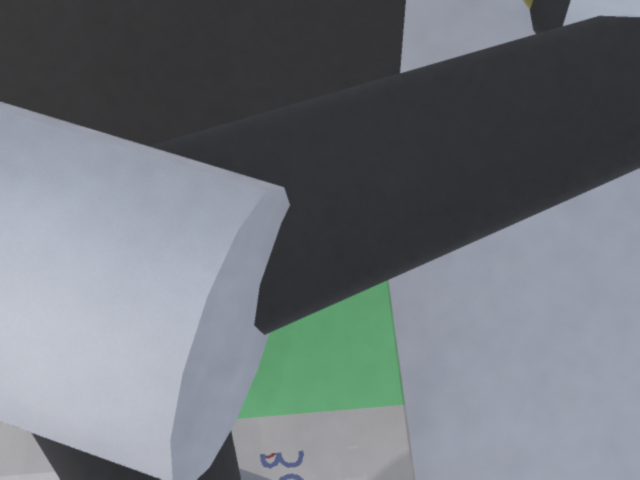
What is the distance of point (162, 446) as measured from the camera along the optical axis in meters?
0.326

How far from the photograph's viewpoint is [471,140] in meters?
0.436

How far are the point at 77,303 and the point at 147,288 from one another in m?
0.021

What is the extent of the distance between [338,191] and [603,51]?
174 millimetres

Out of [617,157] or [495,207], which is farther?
[617,157]

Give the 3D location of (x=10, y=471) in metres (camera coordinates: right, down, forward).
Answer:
(-0.229, 0.171, 0.847)

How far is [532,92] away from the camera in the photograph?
1.522ft

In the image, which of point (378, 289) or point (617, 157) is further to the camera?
point (378, 289)

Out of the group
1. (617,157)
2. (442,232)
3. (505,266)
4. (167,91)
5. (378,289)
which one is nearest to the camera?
(442,232)

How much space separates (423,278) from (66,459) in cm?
131.2

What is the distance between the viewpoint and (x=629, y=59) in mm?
506

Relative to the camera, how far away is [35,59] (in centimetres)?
77.5

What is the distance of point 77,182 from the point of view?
13.14 inches

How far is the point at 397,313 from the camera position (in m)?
1.671

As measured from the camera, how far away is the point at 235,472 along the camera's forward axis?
0.514 meters

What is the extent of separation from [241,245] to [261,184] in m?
0.030

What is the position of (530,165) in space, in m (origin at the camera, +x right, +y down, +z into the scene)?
(0.084, -0.030, 0.458)

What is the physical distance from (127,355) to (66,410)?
0.098ft

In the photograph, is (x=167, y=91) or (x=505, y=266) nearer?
(x=167, y=91)

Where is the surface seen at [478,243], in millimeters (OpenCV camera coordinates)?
(239, 5, 1730)

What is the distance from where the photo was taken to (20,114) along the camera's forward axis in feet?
1.200

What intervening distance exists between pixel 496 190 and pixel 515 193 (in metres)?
0.015

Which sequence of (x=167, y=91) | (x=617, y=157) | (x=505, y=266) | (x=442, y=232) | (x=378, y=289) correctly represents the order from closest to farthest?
(x=442, y=232), (x=617, y=157), (x=167, y=91), (x=378, y=289), (x=505, y=266)
